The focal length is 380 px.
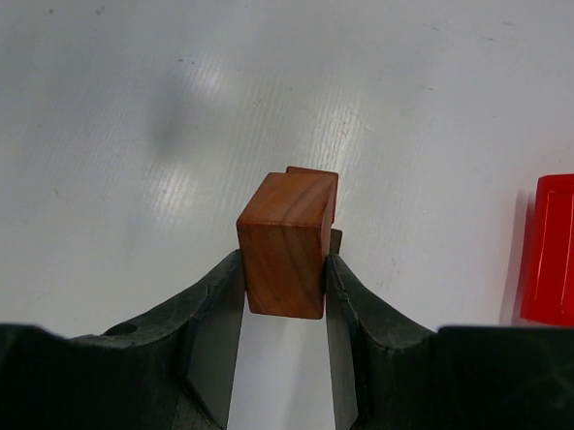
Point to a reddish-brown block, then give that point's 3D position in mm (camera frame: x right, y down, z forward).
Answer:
[286, 238], at (0, 8, 128)

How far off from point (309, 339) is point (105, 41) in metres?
0.305

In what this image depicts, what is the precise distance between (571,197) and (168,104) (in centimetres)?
33.5

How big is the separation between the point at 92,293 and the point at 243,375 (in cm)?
13.1

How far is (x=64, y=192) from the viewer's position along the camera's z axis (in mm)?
304

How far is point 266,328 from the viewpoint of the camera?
0.296m

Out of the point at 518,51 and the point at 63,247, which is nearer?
the point at 63,247

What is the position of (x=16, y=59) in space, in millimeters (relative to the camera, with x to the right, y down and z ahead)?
(-226, -130, 322)

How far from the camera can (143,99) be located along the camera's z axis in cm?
32.3

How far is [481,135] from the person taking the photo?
0.340 m

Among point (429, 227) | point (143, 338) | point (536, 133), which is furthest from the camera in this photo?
point (536, 133)

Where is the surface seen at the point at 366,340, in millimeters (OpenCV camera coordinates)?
(14, 22, 67)

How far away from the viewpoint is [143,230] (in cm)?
30.3

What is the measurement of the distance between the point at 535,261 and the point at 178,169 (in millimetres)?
295

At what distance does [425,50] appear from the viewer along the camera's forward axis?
13.83 inches

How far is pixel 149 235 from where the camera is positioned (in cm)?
30.3

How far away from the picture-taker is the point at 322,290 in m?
0.138

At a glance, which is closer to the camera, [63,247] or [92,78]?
[63,247]
